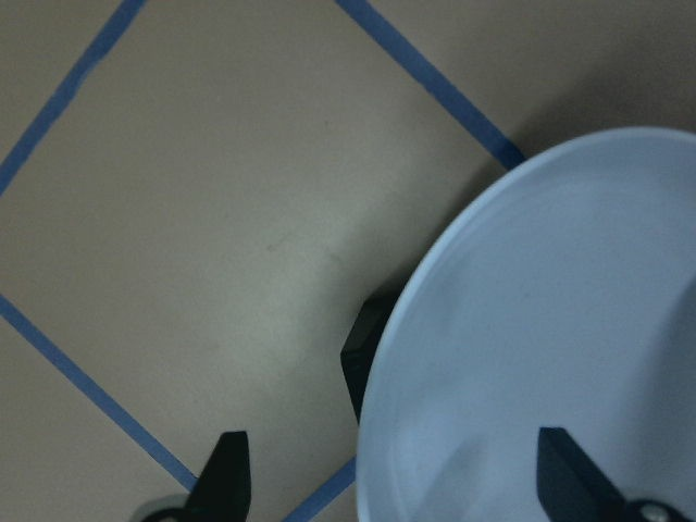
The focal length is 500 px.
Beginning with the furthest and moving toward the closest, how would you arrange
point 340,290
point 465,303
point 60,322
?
point 60,322 → point 340,290 → point 465,303

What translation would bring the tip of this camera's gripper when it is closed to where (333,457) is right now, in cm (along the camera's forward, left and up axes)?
(10.0, 2.2, -4.3)

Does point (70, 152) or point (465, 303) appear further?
point (70, 152)

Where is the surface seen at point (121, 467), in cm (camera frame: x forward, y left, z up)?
(27.8, 12.7, -11.3)

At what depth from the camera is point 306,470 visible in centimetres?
26.4

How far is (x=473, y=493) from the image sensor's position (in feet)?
0.658

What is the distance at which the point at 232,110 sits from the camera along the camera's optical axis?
0.236 m

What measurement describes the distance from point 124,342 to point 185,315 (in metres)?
0.038

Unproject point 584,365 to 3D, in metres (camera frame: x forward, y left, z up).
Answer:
(0.201, -0.093, -0.041)

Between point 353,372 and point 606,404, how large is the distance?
0.361 ft

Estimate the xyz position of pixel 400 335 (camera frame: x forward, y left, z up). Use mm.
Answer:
(166, -16, -24)

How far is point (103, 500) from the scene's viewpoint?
0.283 meters

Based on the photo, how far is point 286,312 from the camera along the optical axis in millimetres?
250

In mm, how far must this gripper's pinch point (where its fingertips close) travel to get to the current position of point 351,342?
40

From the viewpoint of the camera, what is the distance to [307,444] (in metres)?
0.261

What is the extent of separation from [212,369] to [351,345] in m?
0.113

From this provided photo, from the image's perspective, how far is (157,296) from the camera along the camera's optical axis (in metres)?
0.257

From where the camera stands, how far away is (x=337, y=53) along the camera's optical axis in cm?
22.6

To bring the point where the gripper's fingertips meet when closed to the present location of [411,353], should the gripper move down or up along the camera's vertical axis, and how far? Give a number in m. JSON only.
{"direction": "up", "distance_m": 0.025}

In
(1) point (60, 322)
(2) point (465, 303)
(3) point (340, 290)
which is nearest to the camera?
(2) point (465, 303)

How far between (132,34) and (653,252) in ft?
0.805

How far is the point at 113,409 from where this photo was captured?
272 millimetres

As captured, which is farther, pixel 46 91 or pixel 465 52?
pixel 46 91

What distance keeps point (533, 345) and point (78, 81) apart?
24.0 cm

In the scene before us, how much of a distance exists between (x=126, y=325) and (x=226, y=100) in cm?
12.6

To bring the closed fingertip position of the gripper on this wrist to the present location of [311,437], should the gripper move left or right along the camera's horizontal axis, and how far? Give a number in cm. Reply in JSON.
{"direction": "left", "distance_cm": 3.3}
